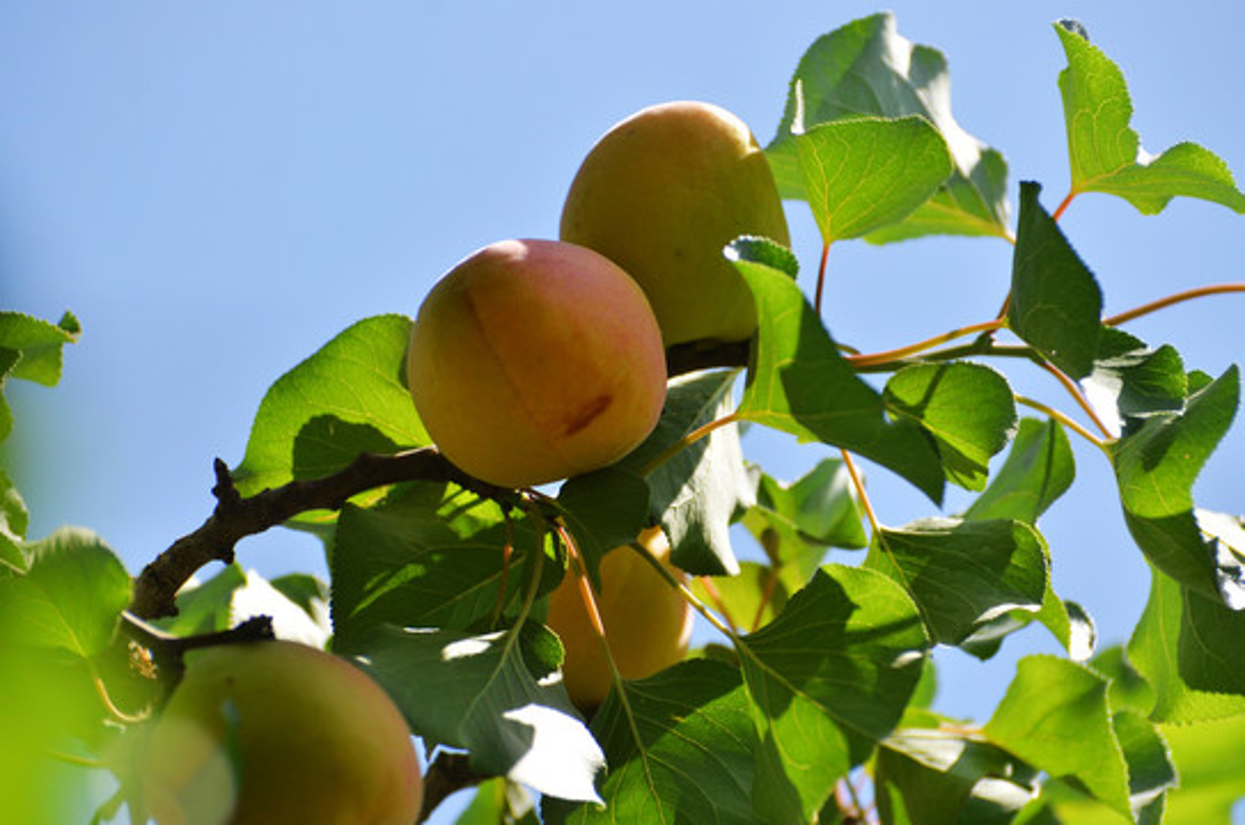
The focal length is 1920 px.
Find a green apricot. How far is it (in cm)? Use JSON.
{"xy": [679, 214], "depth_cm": 38.2}
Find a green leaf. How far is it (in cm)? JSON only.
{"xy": [819, 381], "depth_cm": 33.8}
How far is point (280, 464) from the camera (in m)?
0.396
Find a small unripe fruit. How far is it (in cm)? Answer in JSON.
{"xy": [535, 363], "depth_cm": 33.2}
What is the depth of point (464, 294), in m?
0.336
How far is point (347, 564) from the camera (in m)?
0.363
